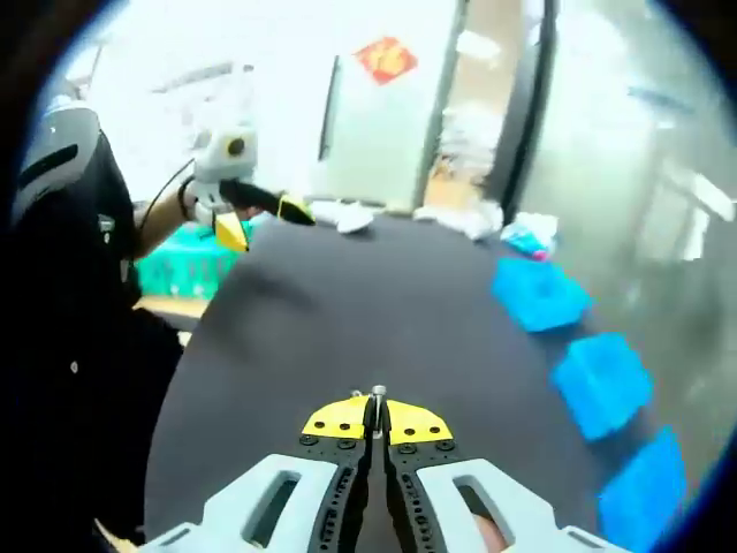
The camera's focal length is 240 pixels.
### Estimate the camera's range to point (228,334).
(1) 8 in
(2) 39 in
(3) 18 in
1

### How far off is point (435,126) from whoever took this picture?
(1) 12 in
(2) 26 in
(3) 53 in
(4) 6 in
3

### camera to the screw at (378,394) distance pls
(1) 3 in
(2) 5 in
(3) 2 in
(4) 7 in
2

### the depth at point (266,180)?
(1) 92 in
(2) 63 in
2

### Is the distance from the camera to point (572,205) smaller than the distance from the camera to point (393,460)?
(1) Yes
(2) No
2

